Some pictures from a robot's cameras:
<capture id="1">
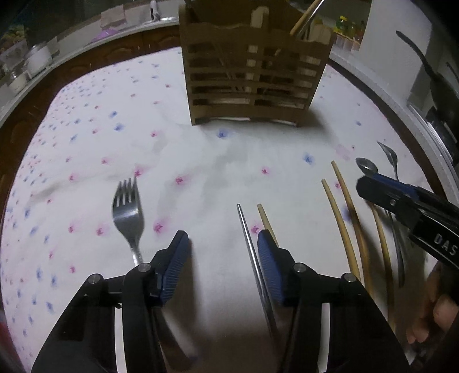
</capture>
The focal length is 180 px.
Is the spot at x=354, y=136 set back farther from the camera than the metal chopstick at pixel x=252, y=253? Yes
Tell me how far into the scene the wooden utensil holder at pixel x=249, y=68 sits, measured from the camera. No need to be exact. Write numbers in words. Fourteen centimetres
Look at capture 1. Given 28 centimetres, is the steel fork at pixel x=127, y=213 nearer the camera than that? Yes
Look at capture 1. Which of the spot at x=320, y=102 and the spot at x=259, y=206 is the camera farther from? The spot at x=320, y=102
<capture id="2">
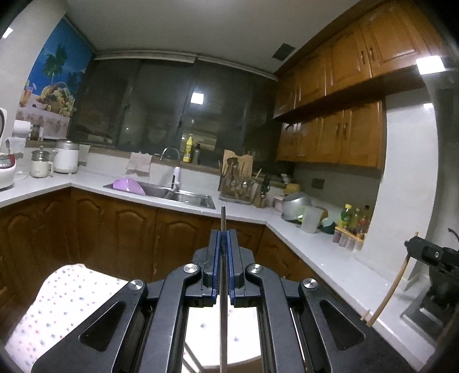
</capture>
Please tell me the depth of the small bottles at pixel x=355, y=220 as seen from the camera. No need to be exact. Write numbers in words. Ninety-four centimetres
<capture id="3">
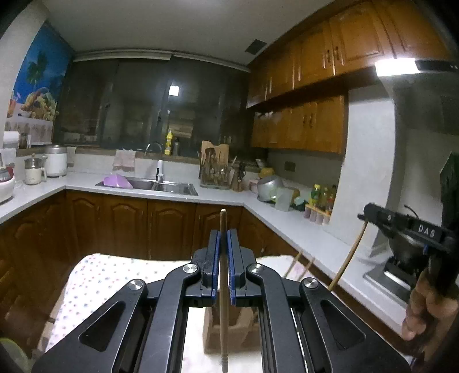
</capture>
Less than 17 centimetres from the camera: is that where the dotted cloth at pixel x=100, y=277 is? No
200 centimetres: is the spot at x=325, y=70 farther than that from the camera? No
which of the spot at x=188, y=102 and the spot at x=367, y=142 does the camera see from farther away The spot at x=188, y=102
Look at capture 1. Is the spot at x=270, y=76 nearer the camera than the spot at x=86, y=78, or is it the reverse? The spot at x=270, y=76
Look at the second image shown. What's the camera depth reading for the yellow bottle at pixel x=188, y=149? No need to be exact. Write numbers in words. One hundred fifty-four centimetres
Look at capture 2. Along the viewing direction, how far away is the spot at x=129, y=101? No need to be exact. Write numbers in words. One hundred fifty-three centimetres
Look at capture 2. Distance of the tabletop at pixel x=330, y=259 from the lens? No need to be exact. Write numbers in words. Sixty-six centimetres
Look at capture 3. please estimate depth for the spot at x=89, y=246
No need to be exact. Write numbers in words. One hundred four centimetres
